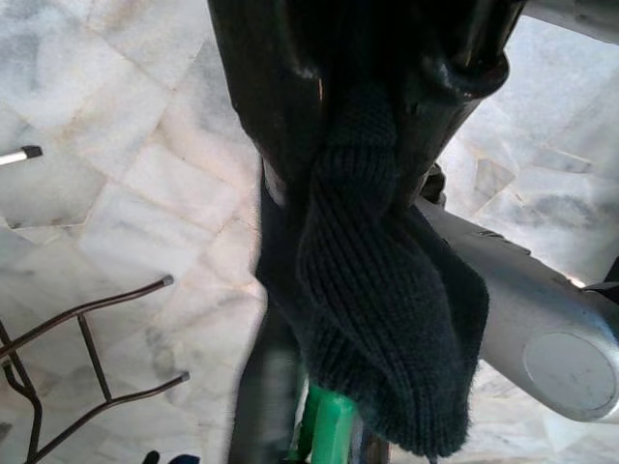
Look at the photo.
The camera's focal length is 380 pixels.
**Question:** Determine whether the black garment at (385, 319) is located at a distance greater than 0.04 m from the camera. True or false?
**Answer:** True.

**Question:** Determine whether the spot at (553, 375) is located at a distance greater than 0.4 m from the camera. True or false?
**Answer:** False.

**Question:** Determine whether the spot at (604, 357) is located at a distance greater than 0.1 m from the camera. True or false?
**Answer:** True.

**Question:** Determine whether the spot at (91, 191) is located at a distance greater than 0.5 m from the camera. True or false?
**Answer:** True.

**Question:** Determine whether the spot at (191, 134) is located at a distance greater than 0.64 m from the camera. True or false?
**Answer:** True.

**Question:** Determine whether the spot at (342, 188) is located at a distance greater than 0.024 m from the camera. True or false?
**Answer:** True.

